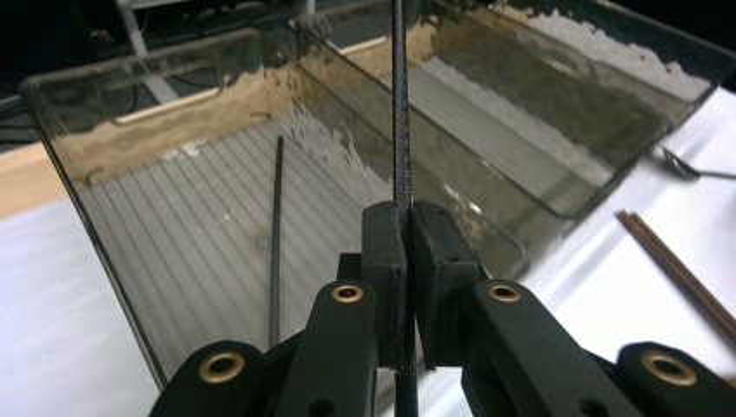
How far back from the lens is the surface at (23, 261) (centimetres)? about 22.7 cm
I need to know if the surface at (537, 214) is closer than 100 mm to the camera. no
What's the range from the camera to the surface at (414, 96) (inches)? about 15.3 in
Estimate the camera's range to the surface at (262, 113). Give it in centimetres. about 33.3 cm
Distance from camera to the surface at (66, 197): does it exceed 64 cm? no
